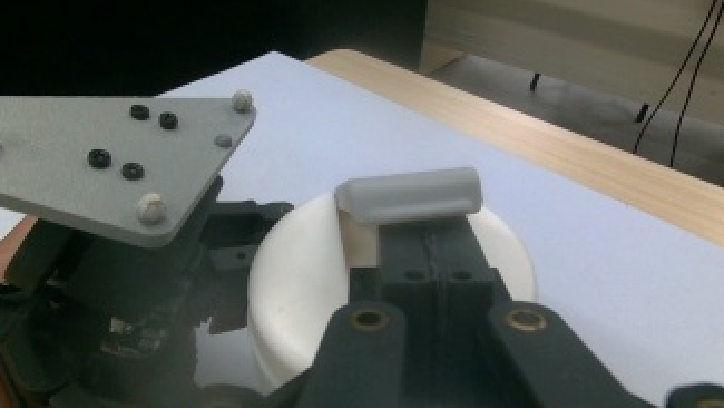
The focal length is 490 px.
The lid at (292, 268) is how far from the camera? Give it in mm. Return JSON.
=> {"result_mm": 130}
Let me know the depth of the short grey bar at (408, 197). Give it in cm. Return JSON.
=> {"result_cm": 9.7}
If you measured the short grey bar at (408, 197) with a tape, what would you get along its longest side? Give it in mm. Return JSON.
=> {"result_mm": 28}
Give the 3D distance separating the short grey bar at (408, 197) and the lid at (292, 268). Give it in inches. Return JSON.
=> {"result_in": 1.9}
